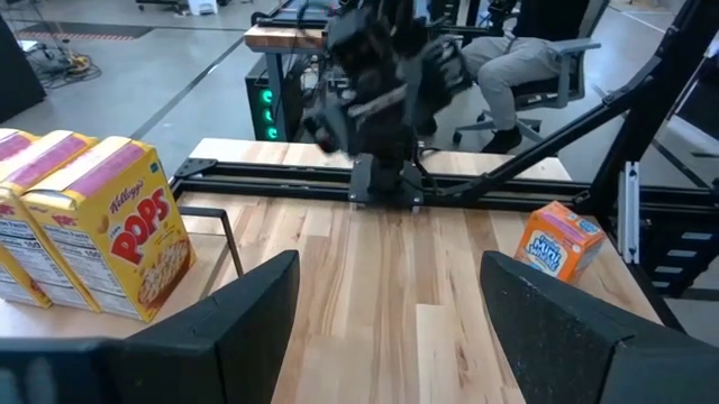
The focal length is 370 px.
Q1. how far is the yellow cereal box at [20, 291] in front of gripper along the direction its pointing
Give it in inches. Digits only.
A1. 5.5

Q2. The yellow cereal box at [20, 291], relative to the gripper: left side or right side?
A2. left

